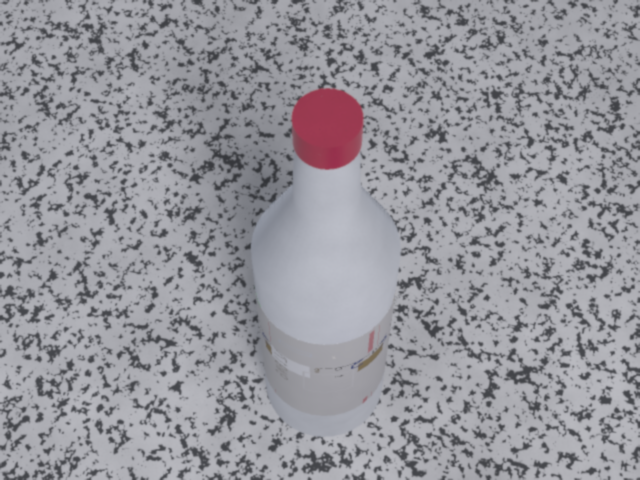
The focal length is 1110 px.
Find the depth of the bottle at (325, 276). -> approx. 52.8cm
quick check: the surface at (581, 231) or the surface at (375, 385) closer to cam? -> the surface at (375, 385)
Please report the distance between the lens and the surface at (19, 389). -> approx. 72.3cm
